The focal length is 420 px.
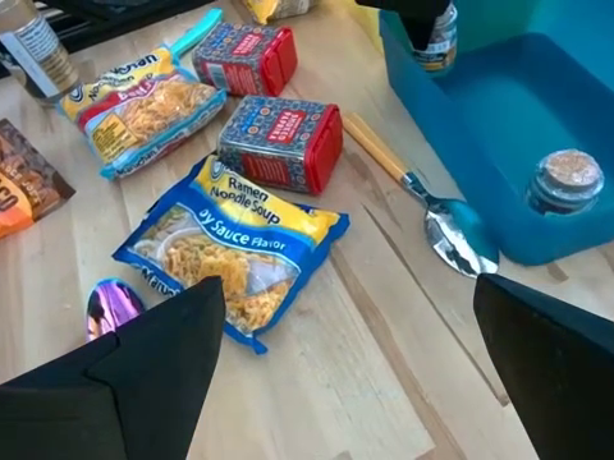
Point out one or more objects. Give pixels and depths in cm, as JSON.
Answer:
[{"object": "jar", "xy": [432, 50], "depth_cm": 35.4}]

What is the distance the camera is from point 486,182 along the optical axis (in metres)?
0.264

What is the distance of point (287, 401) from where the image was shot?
0.251 m

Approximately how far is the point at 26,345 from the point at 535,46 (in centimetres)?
50.9

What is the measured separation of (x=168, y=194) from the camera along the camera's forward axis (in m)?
0.329

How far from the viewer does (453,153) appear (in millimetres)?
304

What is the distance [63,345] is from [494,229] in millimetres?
309

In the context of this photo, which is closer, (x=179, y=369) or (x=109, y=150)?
(x=179, y=369)

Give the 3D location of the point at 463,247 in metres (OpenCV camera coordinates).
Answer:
(0.108, 0.012, 0.284)

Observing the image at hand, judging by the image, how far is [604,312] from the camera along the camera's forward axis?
0.814 feet

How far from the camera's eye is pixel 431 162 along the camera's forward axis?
337 millimetres

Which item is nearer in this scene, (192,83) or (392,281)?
(392,281)

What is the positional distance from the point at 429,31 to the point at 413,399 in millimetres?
280

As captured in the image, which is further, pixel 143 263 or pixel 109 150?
pixel 109 150

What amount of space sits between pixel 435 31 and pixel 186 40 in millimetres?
293

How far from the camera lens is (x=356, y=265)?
29.6 centimetres

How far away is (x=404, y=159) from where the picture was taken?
1.130 ft

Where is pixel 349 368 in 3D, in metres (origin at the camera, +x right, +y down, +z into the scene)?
(0.027, 0.085, 0.256)
